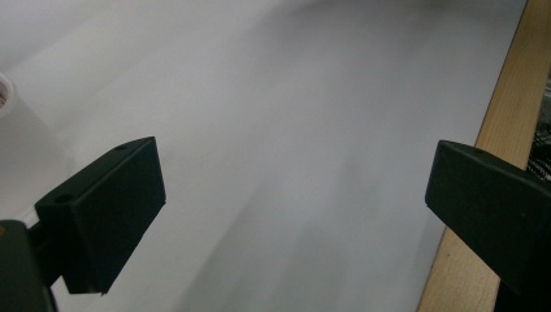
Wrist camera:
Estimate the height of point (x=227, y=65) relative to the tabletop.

0.0 centimeters.

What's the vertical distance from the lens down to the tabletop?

13.0 centimeters.

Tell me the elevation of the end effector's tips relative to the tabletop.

3.5 centimeters.

